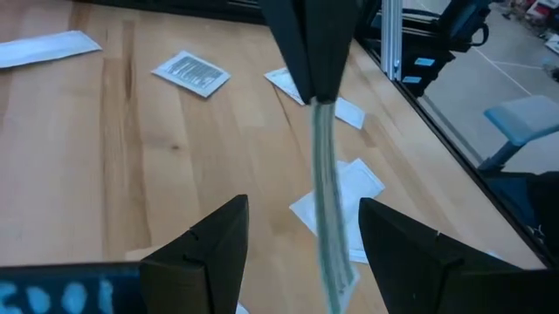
the narrow greenish-white strip packet at (327, 196) distance (gripper tips):
1.6 cm
